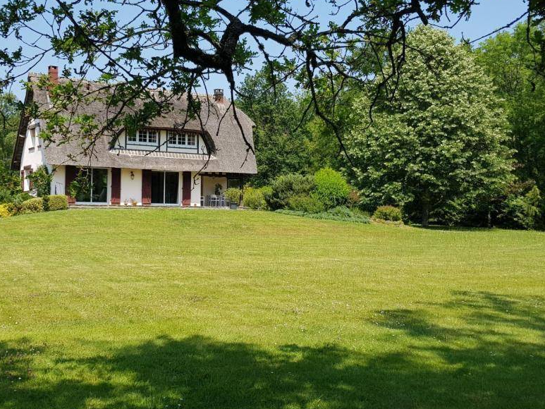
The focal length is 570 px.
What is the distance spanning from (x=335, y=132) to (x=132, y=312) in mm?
5329

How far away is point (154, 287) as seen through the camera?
462 inches

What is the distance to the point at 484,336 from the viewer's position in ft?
27.7

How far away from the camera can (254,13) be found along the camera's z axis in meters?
4.97

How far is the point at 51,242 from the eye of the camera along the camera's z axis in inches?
793

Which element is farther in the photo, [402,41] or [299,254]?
[299,254]

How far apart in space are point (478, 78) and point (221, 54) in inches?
1300

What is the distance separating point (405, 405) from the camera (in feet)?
18.1

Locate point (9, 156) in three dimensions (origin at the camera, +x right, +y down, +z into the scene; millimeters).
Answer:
(-28697, -5264, 59866)

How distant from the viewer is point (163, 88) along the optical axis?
5569 millimetres

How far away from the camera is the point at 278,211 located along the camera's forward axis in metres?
34.6

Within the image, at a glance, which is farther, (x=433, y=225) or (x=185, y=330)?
(x=433, y=225)

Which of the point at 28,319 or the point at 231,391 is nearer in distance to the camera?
the point at 231,391

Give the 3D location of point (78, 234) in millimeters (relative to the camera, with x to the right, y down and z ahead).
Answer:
(-7935, 1229, 22696)

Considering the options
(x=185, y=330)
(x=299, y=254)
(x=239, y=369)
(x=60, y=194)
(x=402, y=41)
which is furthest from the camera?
(x=60, y=194)

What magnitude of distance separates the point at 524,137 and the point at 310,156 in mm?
17913

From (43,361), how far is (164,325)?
223 centimetres

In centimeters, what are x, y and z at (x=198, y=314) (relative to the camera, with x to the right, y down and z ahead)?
(-122, 181, 930)

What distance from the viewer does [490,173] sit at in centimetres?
3408

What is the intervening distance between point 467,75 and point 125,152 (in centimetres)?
2124

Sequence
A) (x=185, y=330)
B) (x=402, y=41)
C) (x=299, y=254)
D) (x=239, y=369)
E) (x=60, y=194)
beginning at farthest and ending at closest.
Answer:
(x=60, y=194)
(x=299, y=254)
(x=185, y=330)
(x=239, y=369)
(x=402, y=41)

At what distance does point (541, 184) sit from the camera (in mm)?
41144

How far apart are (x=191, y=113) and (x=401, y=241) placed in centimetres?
2049
